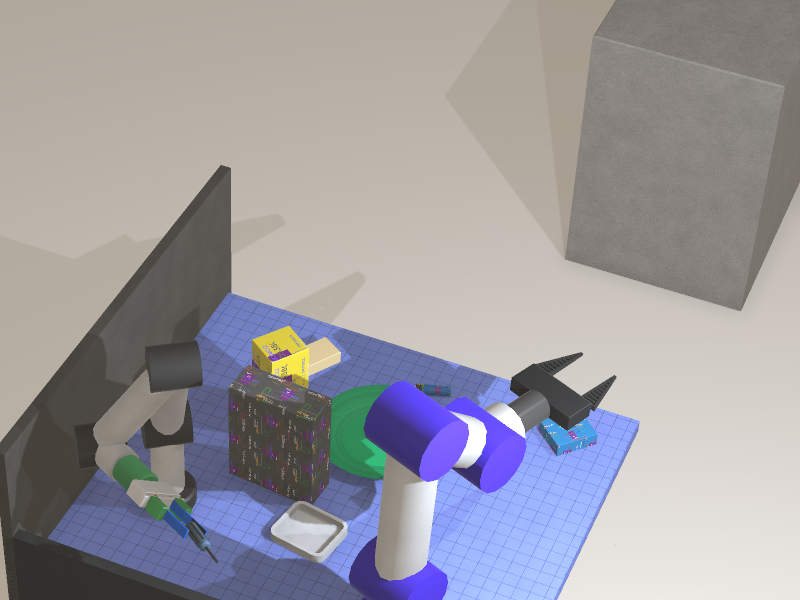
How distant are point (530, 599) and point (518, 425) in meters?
0.348

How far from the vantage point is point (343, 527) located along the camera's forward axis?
3.777 m

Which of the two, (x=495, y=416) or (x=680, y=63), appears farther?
(x=680, y=63)

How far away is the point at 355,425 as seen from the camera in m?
3.975

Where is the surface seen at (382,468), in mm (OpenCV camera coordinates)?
(-31, 296, 3893)

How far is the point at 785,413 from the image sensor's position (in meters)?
5.143

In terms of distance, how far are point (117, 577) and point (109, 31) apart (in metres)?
2.904

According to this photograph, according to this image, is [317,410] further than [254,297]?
No

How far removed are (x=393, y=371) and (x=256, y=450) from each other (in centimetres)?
39.3

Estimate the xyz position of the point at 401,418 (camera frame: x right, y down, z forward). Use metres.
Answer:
(0.002, 0.176, 3.292)

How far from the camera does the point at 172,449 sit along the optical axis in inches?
145.97

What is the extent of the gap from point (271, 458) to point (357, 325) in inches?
60.17

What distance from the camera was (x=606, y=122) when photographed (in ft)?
17.106

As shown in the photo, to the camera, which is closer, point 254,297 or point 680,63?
point 680,63

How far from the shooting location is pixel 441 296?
17.711ft

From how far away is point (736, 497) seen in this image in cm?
493.1

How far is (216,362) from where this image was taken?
408.8cm

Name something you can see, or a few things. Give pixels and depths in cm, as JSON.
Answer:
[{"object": "screwdriver", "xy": [200, 539], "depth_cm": 342.8}]
